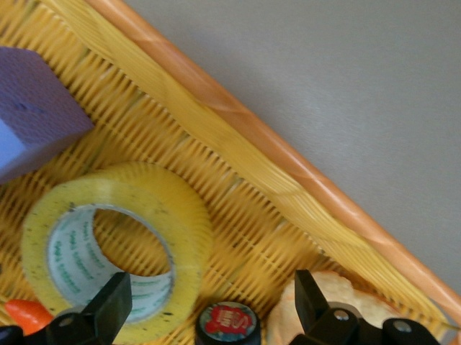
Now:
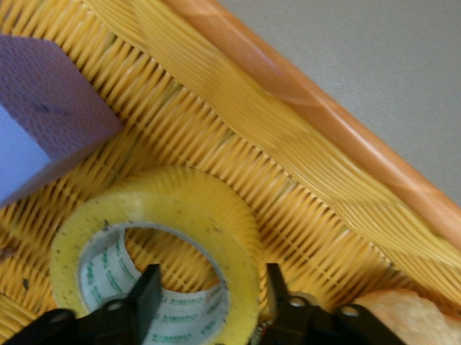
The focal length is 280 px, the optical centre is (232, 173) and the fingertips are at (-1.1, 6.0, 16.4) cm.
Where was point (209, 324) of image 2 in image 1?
[161, 298]
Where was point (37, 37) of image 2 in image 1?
[21, 47]
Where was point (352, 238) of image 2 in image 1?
[289, 228]
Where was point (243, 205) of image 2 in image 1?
[197, 197]
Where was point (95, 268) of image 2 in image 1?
[62, 247]
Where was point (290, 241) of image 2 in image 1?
[237, 230]
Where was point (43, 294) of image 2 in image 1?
[15, 278]
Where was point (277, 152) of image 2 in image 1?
[221, 151]
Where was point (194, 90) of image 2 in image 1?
[154, 97]
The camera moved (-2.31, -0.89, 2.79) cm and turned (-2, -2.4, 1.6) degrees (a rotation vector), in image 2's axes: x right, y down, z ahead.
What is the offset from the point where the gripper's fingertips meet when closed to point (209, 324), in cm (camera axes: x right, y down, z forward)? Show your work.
Match in image 1: (161, 298)
Lens distortion: small
Without the rotation = (161, 298) rotated by (2, 2.4, -1.6) degrees = (178, 287)
Disparity in y = 287 - 324 = -37 px
Pixels from centre = 287 - 173 = 114 px
Depth = (focal length * move down - pixels from centre * move ahead) / disparity = (280 * (-0.89) - 114 * 2.79) / (-37) = (-249.2 - 318.06) / (-37) = -567.26 / (-37) = 15.3 cm
Right of the camera: about -1.2 cm
Down from the camera: about 8.4 cm
Offset = (right, down, depth) - fingertips = (-1.2, 8.4, 15.3) - (-1.1, 6.0, 16.4) = (-0.1, 2.4, -1.1) cm
Between the fingers? no
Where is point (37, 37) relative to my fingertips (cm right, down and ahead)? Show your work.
Match in image 1: (21, 47)
Lens distortion: small
Without the rotation = (21, 47) rotated by (2, 2.4, -1.6) degrees = (32, 45)
Disparity in y = 45 - 37 = 8 px, too small to triangulate
Depth by eye: about 15.6 cm
Right of the camera: about -11.0 cm
Down from the camera: about -7.7 cm
Offset = (right, down, depth) - fingertips = (-11.0, -7.7, 15.6) - (-1.1, 6.0, 16.4) = (-9.9, -13.7, -0.8) cm
Between the fingers? no
